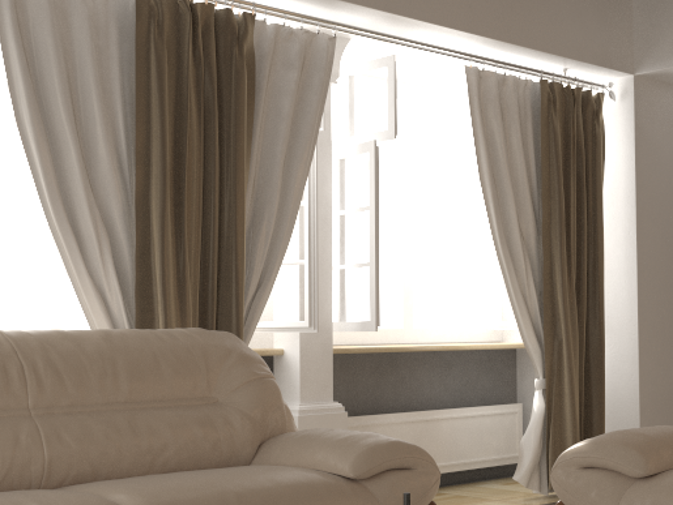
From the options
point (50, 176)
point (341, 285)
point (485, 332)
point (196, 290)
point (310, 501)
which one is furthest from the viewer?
point (485, 332)

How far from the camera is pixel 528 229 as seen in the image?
19.7ft

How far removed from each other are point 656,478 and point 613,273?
325cm

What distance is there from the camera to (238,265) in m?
4.67

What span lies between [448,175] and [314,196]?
5.59 ft

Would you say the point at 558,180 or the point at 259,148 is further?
the point at 558,180

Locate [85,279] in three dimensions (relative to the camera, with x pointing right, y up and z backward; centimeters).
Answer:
(-92, -10, -438)

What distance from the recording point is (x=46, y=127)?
4.37m

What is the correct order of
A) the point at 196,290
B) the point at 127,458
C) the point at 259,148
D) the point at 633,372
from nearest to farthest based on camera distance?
the point at 127,458
the point at 196,290
the point at 259,148
the point at 633,372

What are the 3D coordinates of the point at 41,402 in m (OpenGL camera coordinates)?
(-0.84, -0.43, -3.41)

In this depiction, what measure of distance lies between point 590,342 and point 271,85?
2346 millimetres

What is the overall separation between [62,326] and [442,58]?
235 cm

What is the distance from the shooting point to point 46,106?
4.36 m

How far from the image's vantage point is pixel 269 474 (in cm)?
333

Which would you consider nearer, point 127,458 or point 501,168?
point 127,458

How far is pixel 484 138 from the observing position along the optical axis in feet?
19.0

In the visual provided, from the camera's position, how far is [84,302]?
4.41 m

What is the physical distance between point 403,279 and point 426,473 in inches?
120

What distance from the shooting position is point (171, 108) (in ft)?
15.0

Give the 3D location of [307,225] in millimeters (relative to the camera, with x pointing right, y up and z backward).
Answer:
(-127, 124, -5294)

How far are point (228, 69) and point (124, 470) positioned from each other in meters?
1.90

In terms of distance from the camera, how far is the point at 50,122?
4369 mm

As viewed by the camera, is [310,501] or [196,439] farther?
[196,439]
